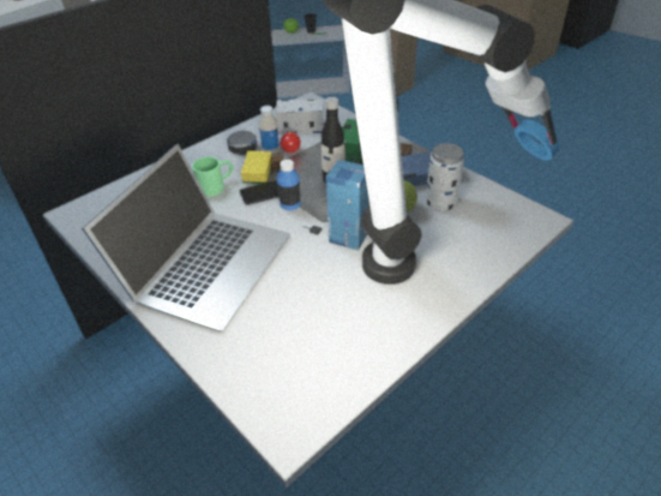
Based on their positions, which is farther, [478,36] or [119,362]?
[119,362]

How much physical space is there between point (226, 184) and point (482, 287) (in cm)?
71.5

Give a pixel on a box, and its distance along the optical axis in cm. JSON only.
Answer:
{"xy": [300, 115], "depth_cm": 163.8}

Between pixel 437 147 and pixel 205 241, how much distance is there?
0.586m

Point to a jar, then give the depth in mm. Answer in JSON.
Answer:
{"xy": [444, 177], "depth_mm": 1324}

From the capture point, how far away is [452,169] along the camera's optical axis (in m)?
1.310

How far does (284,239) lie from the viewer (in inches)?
51.82

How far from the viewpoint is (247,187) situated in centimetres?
147.0

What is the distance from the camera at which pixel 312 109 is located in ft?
5.357

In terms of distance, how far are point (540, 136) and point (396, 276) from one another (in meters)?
0.419

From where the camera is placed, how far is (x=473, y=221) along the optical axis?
4.487 ft

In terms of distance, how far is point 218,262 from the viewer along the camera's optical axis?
4.145 feet

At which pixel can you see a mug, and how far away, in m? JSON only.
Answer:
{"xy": [210, 178], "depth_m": 1.429}

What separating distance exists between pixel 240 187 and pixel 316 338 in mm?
540

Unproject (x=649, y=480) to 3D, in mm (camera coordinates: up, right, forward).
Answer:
(-640, 877, 1581)

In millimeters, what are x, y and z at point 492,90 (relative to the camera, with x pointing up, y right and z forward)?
(314, 322, 1125)

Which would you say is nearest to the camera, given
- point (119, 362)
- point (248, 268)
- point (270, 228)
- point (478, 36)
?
point (478, 36)

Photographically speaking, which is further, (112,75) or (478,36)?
(112,75)

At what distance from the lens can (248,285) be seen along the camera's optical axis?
121.1 centimetres

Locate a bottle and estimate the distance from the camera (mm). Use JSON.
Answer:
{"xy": [331, 138], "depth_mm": 1389}

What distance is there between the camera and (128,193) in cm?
117.1
